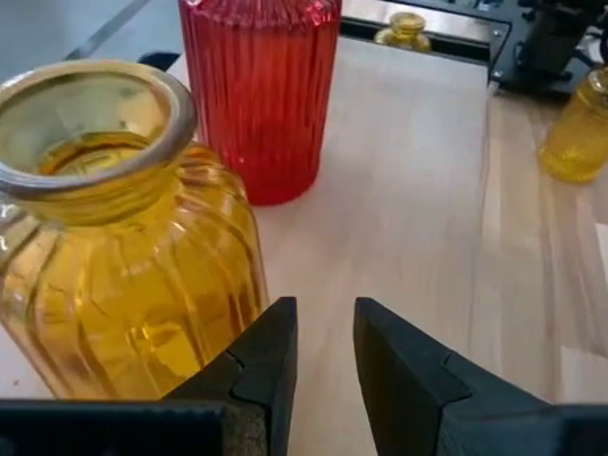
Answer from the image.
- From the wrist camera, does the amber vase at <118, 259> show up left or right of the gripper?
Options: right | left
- left
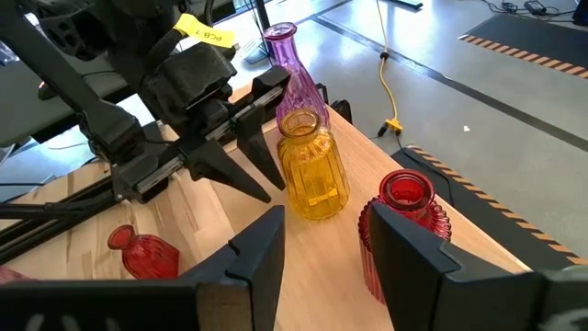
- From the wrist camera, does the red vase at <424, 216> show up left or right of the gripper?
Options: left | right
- right
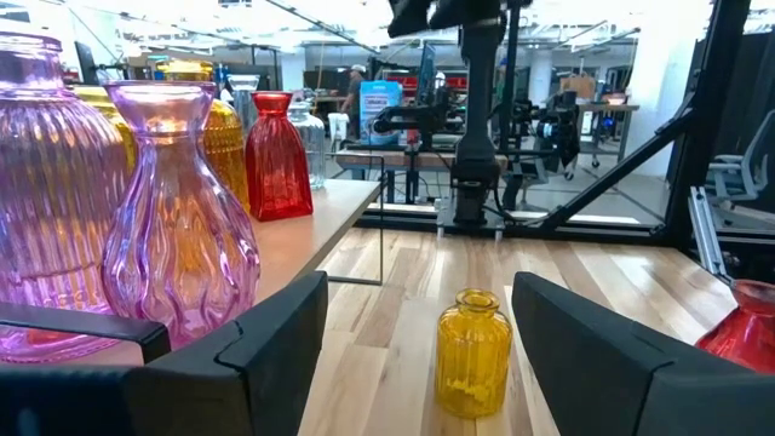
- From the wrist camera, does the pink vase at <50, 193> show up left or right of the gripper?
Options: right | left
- left
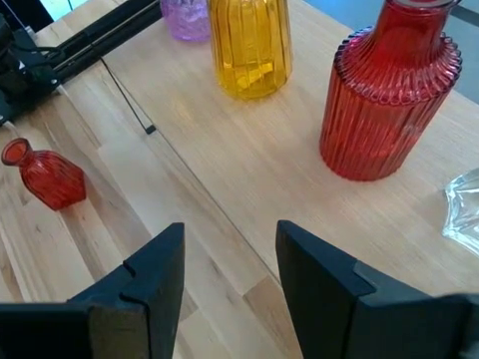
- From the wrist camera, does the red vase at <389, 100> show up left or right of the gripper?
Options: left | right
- right
